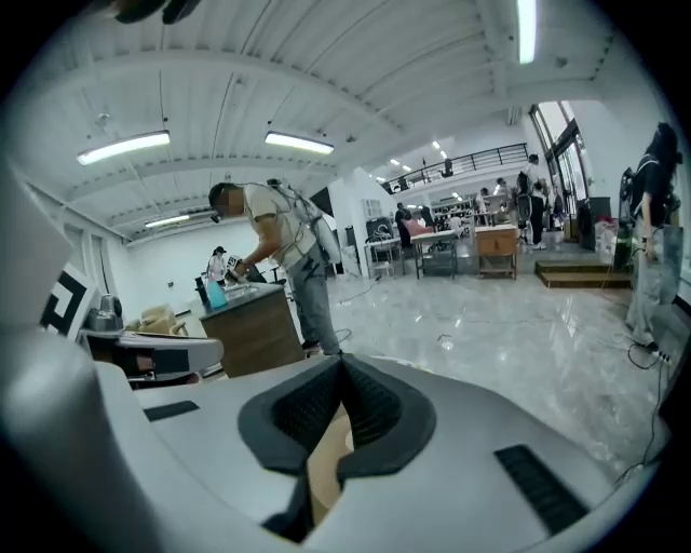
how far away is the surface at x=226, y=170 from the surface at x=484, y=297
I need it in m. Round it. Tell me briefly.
Just about 4.5 meters.
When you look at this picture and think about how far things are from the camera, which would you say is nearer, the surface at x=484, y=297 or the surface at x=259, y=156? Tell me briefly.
The surface at x=484, y=297.
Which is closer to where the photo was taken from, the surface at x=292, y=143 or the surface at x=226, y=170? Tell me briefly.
Pretty sure it's the surface at x=292, y=143.
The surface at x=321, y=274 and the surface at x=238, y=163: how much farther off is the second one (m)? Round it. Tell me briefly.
Around 1.0 meters, I think.
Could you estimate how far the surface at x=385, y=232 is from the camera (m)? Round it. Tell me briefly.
3.1 meters from the camera.
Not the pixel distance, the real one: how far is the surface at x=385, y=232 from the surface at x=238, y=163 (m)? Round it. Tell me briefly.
It's about 3.0 meters.
